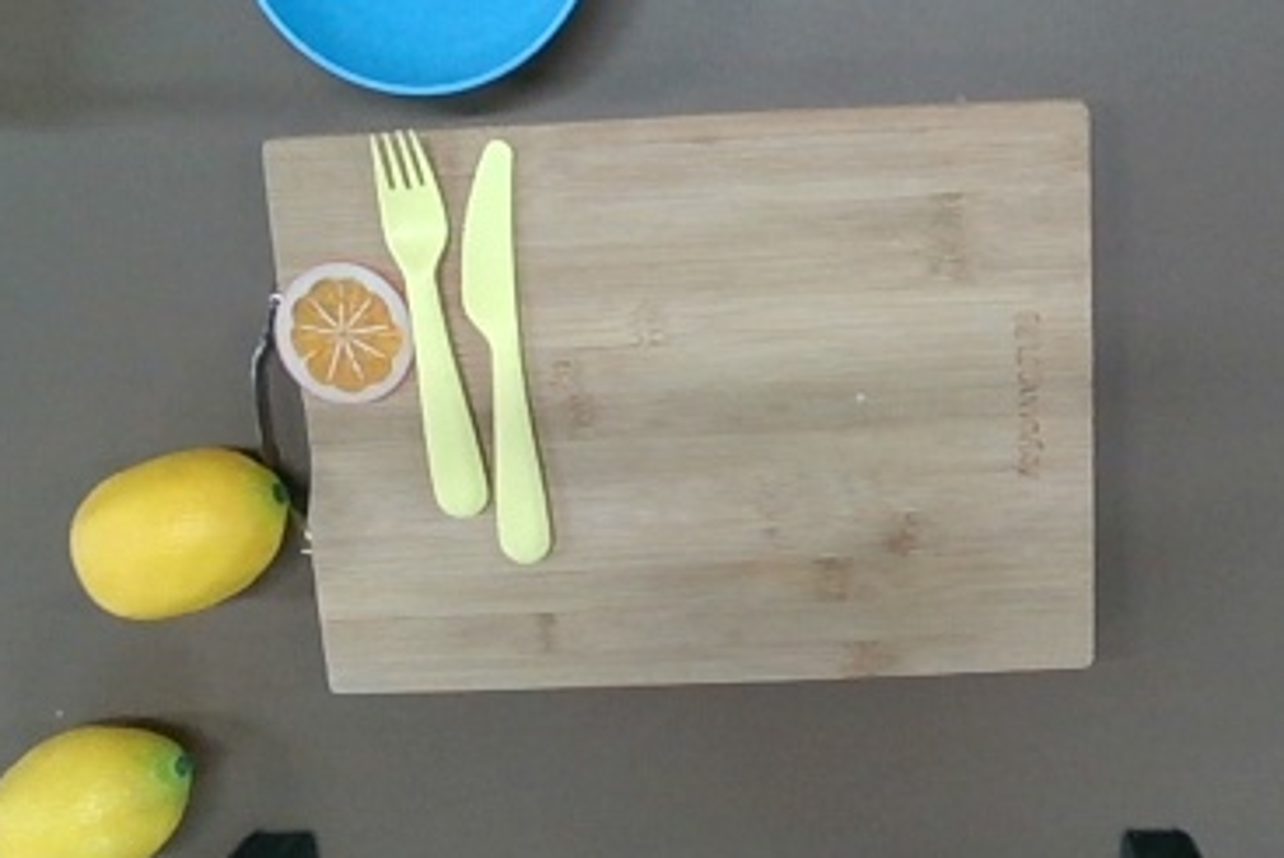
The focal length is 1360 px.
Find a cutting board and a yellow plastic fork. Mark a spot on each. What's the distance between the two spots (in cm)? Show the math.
Cutting board: pixel (809, 323), depth ~ 55.1 cm
Yellow plastic fork: pixel (414, 211), depth ~ 53.8 cm
Offset in the image plane ~ 16.3 cm
Depth offset = 55.1 - 53.8 = 1.3 cm
Straight-line distance = sqrt(offset in the image plane**2 + depth offset**2) = sqrt(16.3**2 + 1.3**2) = 16.4 cm
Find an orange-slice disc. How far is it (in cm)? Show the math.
Pixel: (344, 316)
Edges: (274, 332), (411, 332)
Span in the image = 411 - 274 = 137 px
Physical span ~ 5.7 cm
Distance from the camera = focal length * physical span / span in the image = 1360 * 5.7 / 137 = 56.6 cm
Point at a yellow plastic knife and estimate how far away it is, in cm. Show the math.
Pixel: (491, 225)
Edges: (480, 157), (522, 561)
Span in the image = sqrt((522 - 480)**2 + (561 - 157)**2) = 406 px
Physical span ~ 16.7 cm
Distance from the camera = focal length * physical span / span in the image = 1360 * 16.7 / 406 = 55.9 cm
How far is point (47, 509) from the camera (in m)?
0.583
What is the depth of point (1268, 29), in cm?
54.0
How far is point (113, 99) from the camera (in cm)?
55.0
